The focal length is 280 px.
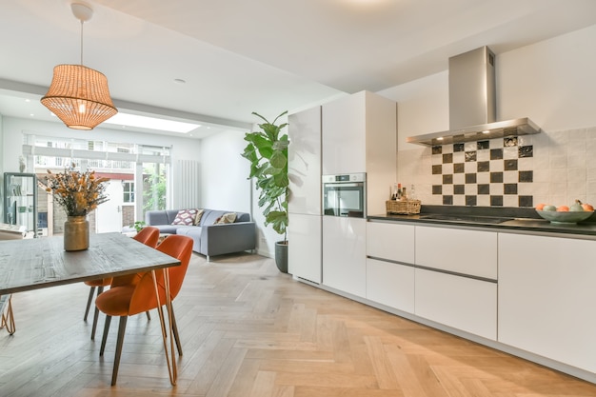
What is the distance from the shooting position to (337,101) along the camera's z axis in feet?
10.3

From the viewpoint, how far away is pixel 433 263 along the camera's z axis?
2326 millimetres

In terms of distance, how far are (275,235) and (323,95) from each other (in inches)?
99.6

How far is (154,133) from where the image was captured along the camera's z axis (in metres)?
6.79

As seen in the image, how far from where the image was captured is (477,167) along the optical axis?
104 inches

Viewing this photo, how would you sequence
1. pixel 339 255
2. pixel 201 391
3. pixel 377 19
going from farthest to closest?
1. pixel 339 255
2. pixel 377 19
3. pixel 201 391

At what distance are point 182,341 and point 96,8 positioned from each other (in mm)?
2677

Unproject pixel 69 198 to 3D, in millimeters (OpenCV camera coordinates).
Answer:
(-1499, 0, 1831)

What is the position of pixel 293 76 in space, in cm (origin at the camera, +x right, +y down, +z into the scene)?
(-5, -149, 341)

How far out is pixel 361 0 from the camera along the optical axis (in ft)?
6.09

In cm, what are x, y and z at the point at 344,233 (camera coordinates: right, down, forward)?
(51, 39, 308)

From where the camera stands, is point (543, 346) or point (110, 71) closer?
point (543, 346)

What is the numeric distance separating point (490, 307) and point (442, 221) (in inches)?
27.4

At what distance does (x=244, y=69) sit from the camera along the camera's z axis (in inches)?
128

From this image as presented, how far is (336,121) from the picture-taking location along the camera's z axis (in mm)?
3150

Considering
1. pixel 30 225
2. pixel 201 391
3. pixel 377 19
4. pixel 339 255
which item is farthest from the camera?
pixel 30 225

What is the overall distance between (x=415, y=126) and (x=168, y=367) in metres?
3.11

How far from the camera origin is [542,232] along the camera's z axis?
1.80 m

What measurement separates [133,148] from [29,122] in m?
1.82

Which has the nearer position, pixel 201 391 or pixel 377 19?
pixel 201 391

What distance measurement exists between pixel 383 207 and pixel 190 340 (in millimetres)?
2217

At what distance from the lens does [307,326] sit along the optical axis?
245 cm

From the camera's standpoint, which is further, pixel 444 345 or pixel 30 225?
pixel 30 225
